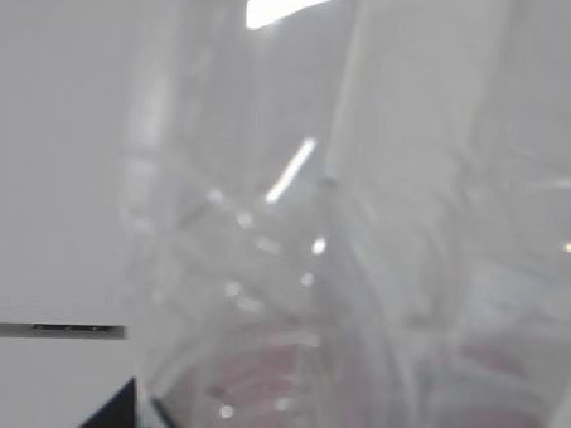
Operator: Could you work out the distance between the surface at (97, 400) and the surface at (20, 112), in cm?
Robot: Estimated: 16.5 cm.
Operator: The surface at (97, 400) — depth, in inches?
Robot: Roughly 13.7 in.
